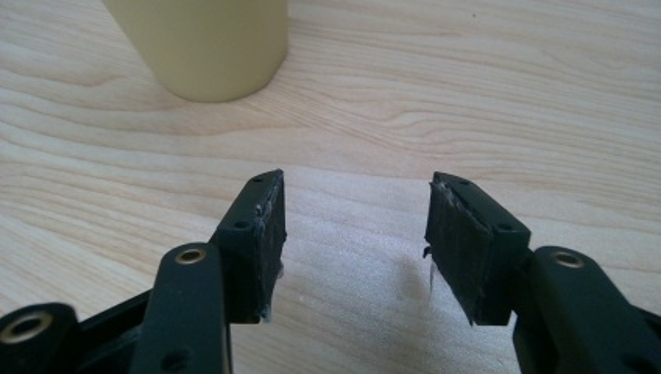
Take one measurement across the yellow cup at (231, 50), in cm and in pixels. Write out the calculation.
Real size ≈ 6.8 cm
Edges: (137, 50), (286, 50)
Size in the image = 286 - 137 = 149 px
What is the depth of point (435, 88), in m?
0.169
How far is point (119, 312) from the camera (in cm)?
6.4
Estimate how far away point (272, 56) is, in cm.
16.5
